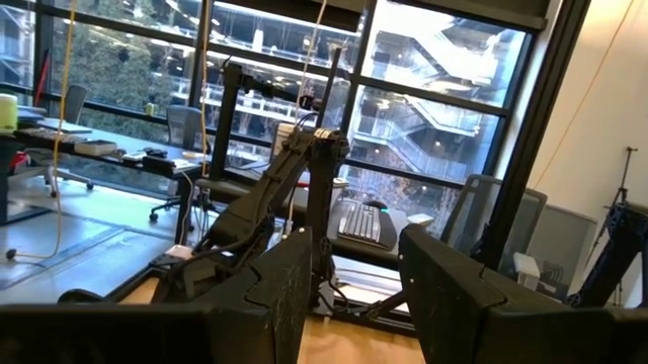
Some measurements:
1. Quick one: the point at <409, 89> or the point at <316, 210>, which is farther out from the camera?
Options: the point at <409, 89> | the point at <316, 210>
the point at <409, 89>
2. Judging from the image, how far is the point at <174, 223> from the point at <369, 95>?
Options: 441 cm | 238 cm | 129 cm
238 cm
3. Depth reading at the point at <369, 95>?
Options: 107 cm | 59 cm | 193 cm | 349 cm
349 cm
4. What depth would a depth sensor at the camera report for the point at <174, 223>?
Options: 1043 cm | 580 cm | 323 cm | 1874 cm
323 cm
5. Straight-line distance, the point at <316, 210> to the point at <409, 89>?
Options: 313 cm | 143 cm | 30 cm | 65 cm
313 cm
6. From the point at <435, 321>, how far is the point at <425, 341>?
1 cm
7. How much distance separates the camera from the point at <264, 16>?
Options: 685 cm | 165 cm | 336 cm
336 cm
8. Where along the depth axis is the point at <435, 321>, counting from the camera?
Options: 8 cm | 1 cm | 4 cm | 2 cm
8 cm
